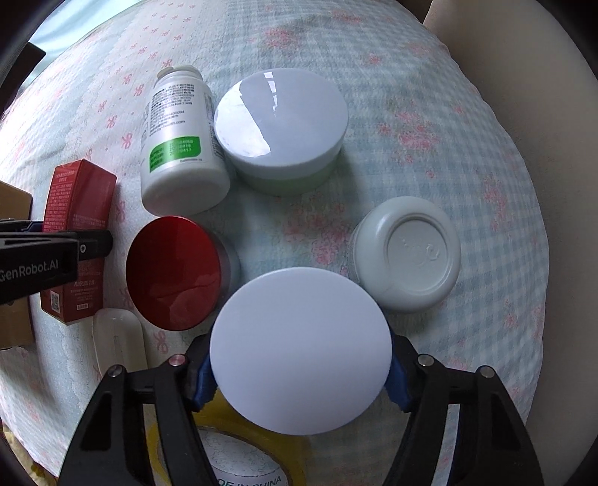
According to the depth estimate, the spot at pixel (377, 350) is 7.5 cm from the camera.
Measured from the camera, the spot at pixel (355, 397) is 7.1 cm away.
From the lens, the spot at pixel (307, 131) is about 9.4 cm away.
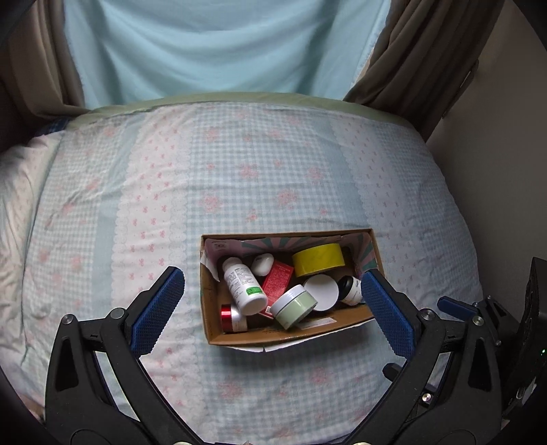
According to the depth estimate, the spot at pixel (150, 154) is 47.0 cm from the camera.
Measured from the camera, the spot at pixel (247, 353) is 32.0 cm away.
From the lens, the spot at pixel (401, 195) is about 54.6 cm away.
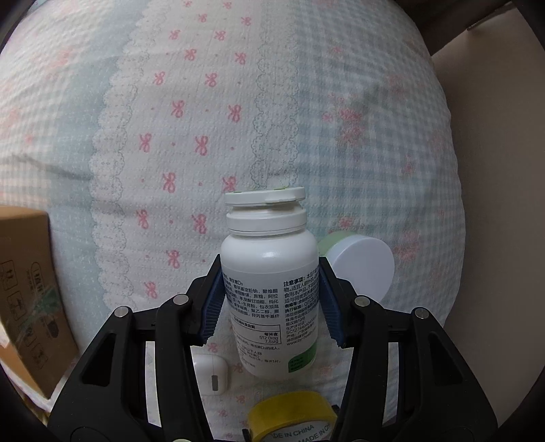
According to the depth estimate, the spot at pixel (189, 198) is 15.1 cm from the camera.
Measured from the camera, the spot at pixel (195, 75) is 14.6 cm away.
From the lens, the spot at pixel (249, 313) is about 8.6 cm away.
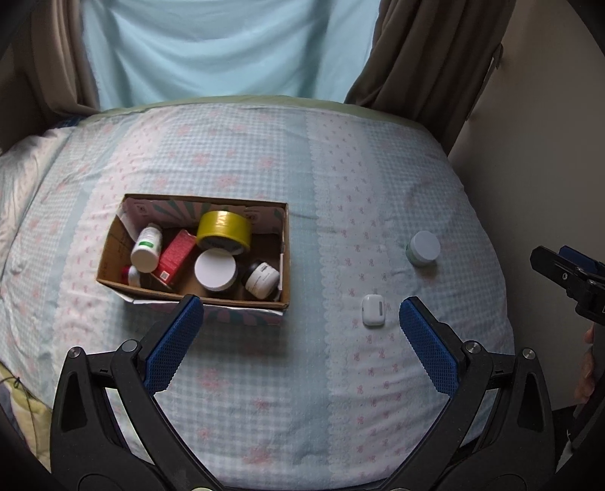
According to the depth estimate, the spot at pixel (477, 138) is 66.3 cm from the camera.
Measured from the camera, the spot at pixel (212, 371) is 30.4 cm away.
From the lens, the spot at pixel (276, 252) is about 42.4 cm away.
